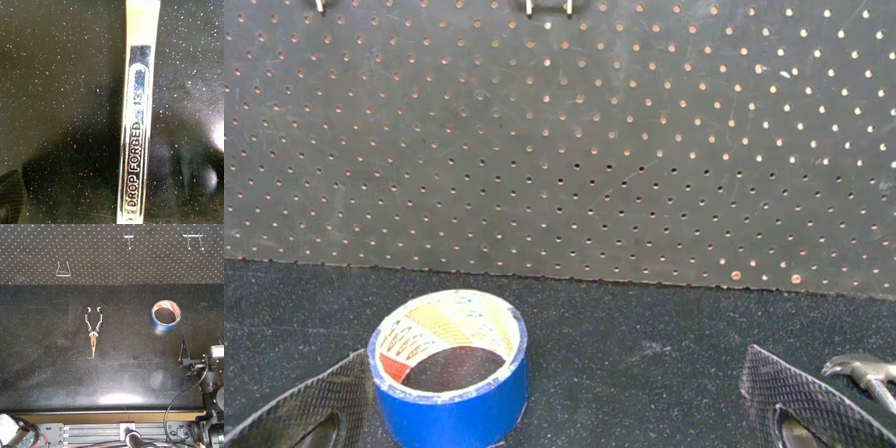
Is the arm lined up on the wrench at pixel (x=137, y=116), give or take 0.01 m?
No.
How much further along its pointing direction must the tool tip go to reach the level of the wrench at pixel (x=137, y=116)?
0.013 m.
